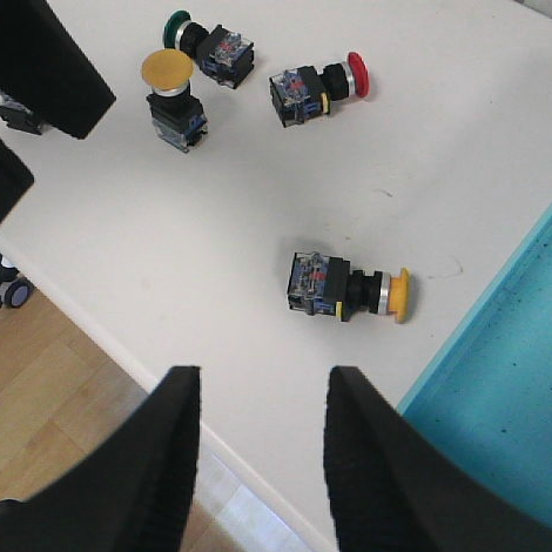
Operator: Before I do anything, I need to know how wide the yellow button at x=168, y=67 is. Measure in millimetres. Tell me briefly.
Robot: 38 mm or so.
